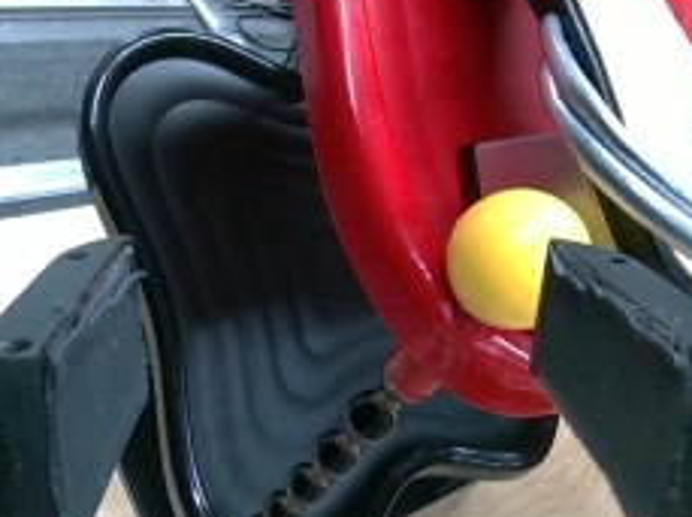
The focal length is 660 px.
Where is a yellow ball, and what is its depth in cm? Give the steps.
Position in the image: (506, 228)
Edge pixels: (469, 313), (546, 194)
Size in pixels = sqrt((546 - 469)^2 + (313 - 194)^2) = 142 px
Actual size ≈ 3.1 cm
Distance = focal length * actual size / size in pixels = 660 * 3.1 / 142 = 14.4 cm
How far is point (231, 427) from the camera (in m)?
0.340
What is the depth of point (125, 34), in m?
1.750
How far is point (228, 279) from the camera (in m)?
0.355
